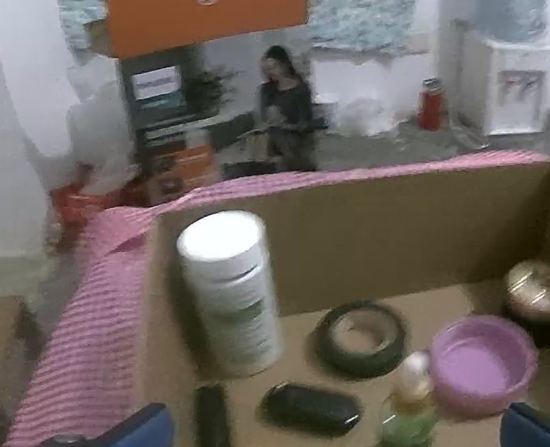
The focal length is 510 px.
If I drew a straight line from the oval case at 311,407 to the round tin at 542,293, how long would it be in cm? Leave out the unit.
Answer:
18
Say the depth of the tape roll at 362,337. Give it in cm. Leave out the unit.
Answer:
36
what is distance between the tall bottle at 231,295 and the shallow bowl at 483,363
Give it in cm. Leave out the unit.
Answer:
18
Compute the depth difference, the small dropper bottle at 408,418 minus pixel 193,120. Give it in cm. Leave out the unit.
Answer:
-88
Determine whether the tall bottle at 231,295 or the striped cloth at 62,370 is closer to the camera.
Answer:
tall bottle
